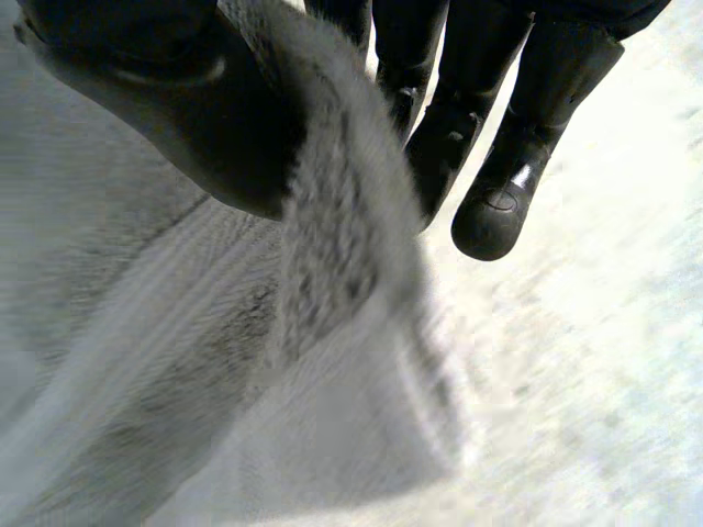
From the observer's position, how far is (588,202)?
572 millimetres

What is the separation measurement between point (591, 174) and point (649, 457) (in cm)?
35.4

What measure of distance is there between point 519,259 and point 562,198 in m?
0.109

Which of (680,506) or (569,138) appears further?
(569,138)

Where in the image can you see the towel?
[331,231]

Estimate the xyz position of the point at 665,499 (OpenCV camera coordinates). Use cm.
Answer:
(34.7, 26.1, 46.9)

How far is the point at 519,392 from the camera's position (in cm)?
50.3

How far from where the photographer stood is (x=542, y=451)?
0.484 meters

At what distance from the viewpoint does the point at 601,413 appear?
49.5 centimetres

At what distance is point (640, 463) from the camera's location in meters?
0.479

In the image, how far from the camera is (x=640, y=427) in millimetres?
491

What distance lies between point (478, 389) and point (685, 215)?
363 mm

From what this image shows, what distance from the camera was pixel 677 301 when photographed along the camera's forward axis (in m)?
0.532

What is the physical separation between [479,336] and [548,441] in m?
0.138

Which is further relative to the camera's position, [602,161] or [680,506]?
[602,161]

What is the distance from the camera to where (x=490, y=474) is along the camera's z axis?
47.7 cm

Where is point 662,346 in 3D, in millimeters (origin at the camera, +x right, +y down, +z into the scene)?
(380, 104, 517)
